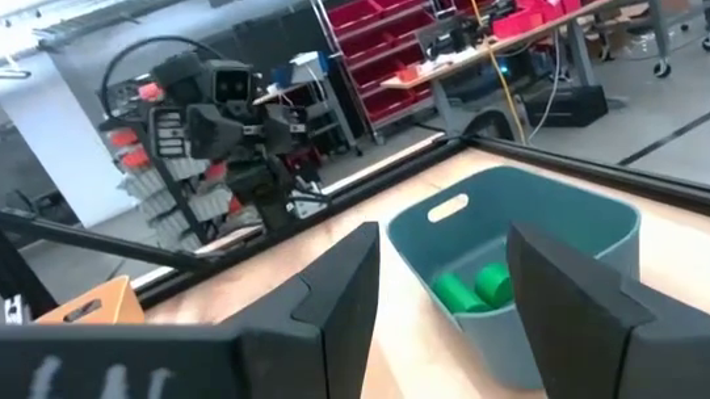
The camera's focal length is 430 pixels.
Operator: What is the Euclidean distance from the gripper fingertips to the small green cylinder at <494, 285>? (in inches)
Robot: 10.5 inches.
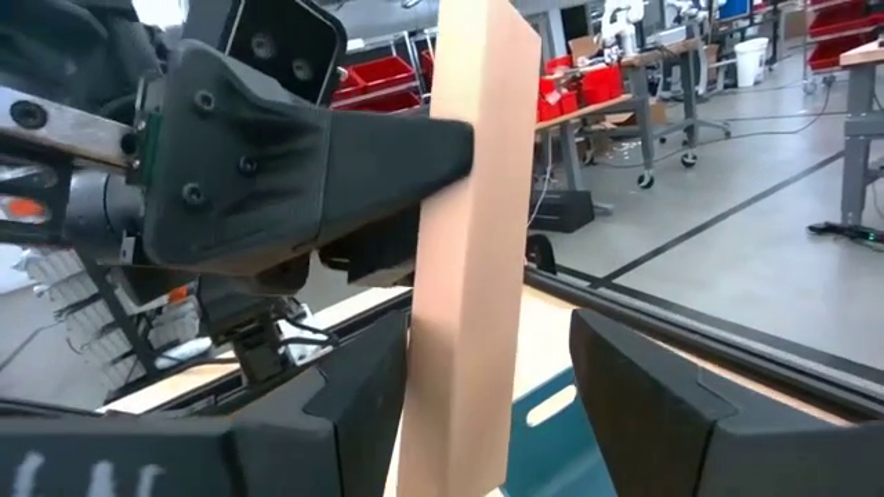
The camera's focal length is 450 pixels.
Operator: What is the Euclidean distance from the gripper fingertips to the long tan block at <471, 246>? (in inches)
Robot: 0.8 inches.
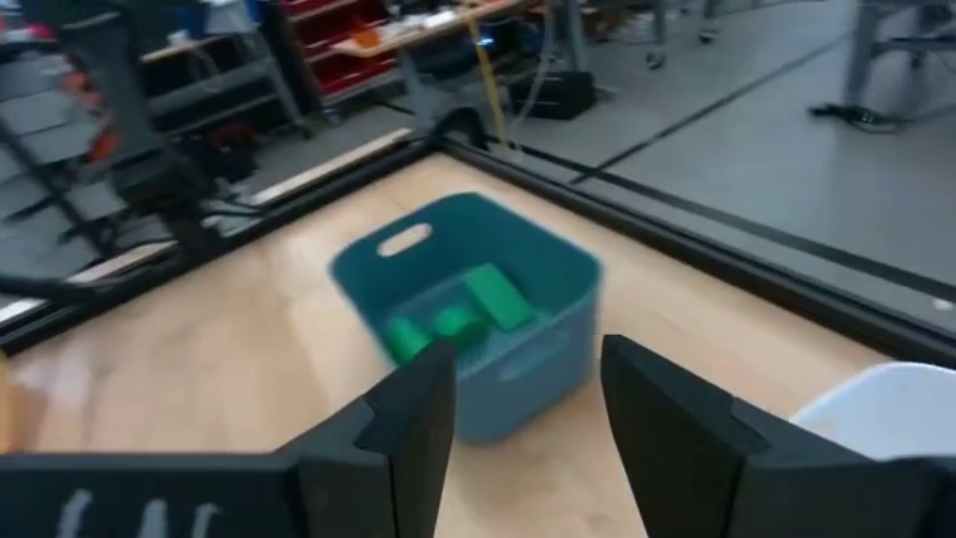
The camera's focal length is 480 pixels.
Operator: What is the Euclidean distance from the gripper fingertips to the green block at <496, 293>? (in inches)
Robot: 11.3 inches.
